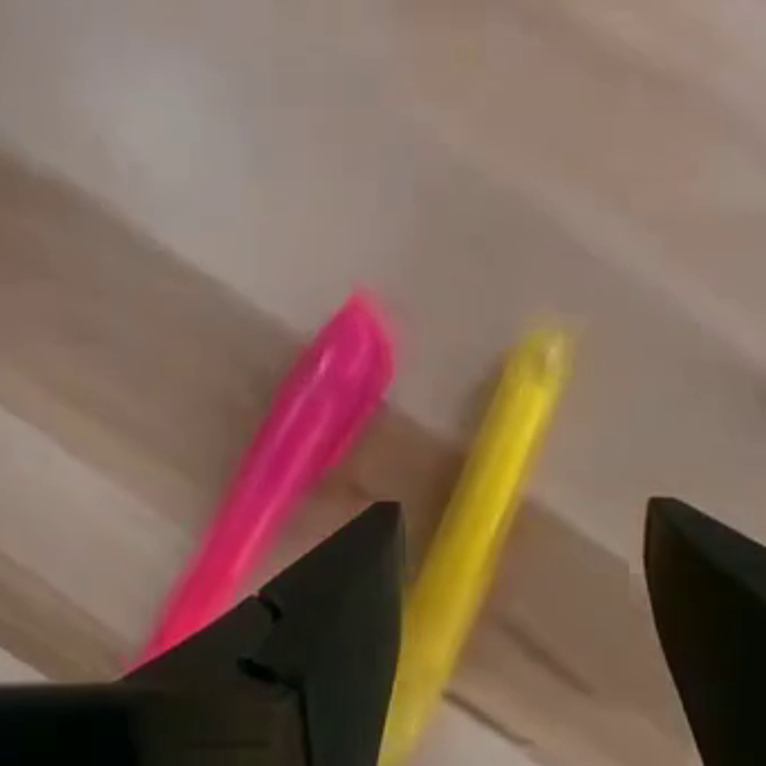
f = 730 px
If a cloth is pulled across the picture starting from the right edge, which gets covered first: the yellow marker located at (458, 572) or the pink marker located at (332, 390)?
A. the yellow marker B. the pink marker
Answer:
A
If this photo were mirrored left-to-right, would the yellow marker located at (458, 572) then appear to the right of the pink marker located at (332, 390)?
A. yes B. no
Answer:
B
